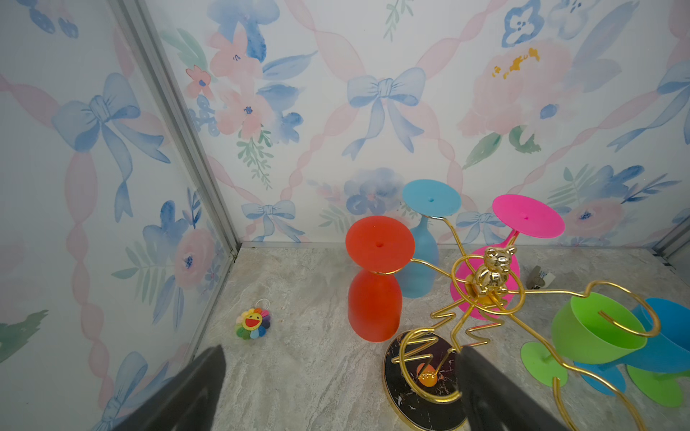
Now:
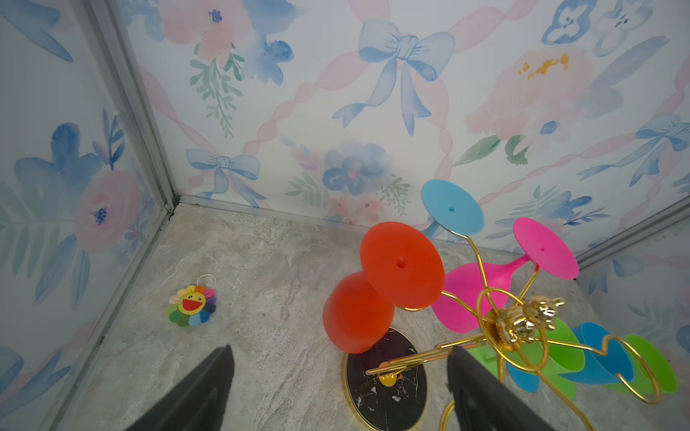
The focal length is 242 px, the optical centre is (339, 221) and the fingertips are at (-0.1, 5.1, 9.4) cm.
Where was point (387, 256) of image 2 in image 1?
[368, 240]
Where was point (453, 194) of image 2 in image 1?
[432, 187]
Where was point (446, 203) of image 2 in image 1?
[426, 196]
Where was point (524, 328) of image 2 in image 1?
[491, 279]
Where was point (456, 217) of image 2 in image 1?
[436, 205]
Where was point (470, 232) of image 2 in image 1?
[447, 214]
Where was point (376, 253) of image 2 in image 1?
[359, 240]
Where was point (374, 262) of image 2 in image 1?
[358, 247]
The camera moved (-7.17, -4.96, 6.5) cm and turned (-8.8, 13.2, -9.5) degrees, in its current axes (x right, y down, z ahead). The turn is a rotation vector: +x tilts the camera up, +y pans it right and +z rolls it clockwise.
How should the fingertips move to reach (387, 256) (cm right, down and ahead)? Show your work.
Same point in image 1: (368, 240)
Lens distortion: small
With the camera's turn undone = (368, 240) rotated by (8.8, -13.2, 9.5) degrees = (312, 203)
Disparity in x = 312 − 387 = -75 px
Pixels from centre = 312 − 339 = -27 px
Depth = (focal length × move right − pixels from centre × move ahead) / disparity = (242 × (-7.17) − (-27) × 6.5) / (-75) = (-1735.14 − (-175.5)) / (-75) = -1559.64 / (-75) = 20.8 cm
Right of the camera ≈ 4.2 cm
Down from the camera ≈ 2.8 cm
Offset = (right, down, depth) − fingertips = (4.2, 2.8, 20.8) − (-0.1, 5.1, 9.4) = (4.3, -2.3, 11.4) cm
Would the fingertips close on that exact spot? no
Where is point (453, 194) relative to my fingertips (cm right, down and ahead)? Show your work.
Same point in image 1: (432, 187)
Lens distortion: small
With the camera's turn undone = (432, 187) rotated by (8.8, -13.2, 9.5) degrees = (381, 162)
Disparity in x = 381 − 453 = -72 px
Pixels from centre = 381 − 339 = 42 px
Depth = (focal length × move right − pixels from centre × move ahead) / disparity = (242 × (-7.17) − 42 × 6.5) / (-72) = (-1735.14 − 273) / (-72) = -2008.14 / (-72) = 27.9 cm
Right of the camera = (x − centre x) × depth / focal length = (453 − 339) × 27.9 / 242 = 13.1 cm
Down from the camera = (y − centre y) × depth / focal length = (194 − 221) × 27.9 / 242 = -3.1 cm
Offset = (right, down, depth) − fingertips = (13.1, -3.1, 27.9) − (-0.1, 5.1, 9.4) = (13.2, -8.2, 18.5) cm
Would the fingertips close on that exact spot? no
